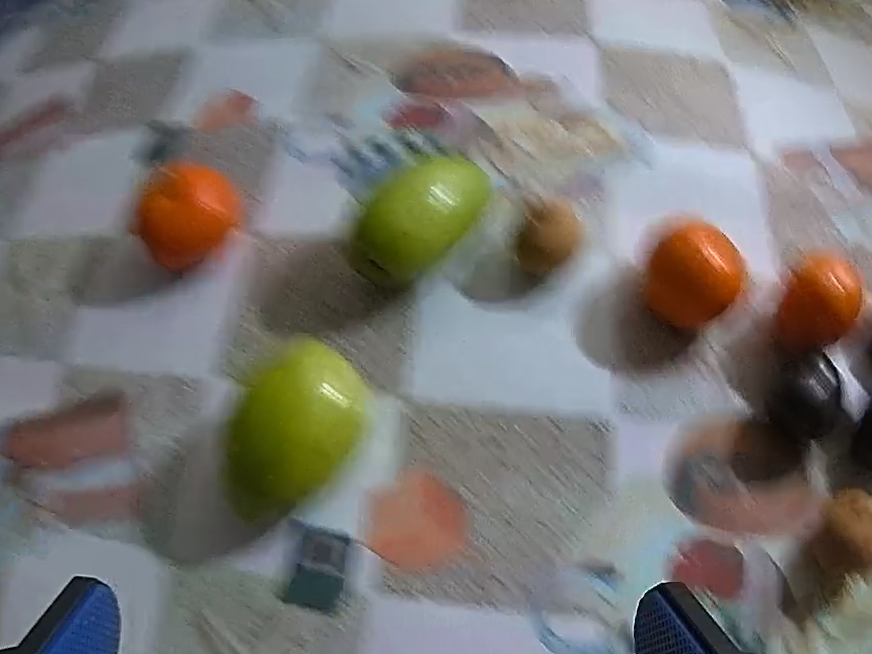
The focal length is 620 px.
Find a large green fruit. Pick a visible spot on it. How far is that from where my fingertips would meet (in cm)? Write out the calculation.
Where the fingertips would meet: pixel (370, 561), depth ≈ 13.1 cm
Large green fruit: pixel (425, 205), depth ≈ 18.3 cm
Forward = object depth - fingertip depth = 18.3 - 13.1 = 5.2 cm
Right of the fingertips ≈ 1.7 cm
Down from the fingertips ≈ -9.4 cm
Distance = √(forward² + right² + down²) = √(5.2² + 1.7² + (-9.4)²) = 10.9 cm
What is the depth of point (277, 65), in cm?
26.4
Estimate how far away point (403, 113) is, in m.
0.240
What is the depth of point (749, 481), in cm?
16.7
